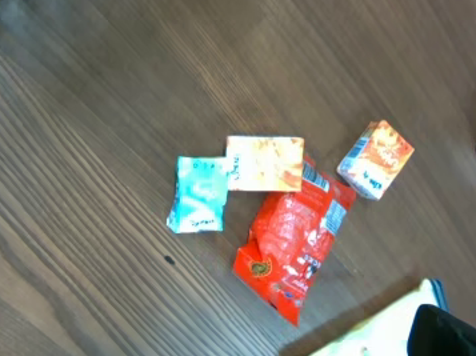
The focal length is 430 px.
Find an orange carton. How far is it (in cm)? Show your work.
Position in the image: (372, 163)
Edge pixels: (354, 187), (396, 132)
Apparent span = √((396 − 354)² + (187 − 132)²) = 69 px
Physical span ≈ 7.6 cm
Distance = focal length × physical span ÷ apparent span = 430 × 7.6 ÷ 69 = 47.4 cm
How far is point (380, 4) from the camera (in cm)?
48.1
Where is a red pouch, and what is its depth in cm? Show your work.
Position in the image: (283, 254)
Edge pixels: (262, 297), (319, 174)
Apparent span = √((319 − 262)² + (297 − 174)²) = 136 px
Physical span ≈ 13.8 cm
Distance = focal length × physical span ÷ apparent span = 430 × 13.8 ÷ 136 = 43.6 cm
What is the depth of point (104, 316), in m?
0.418
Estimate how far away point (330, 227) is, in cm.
45.0
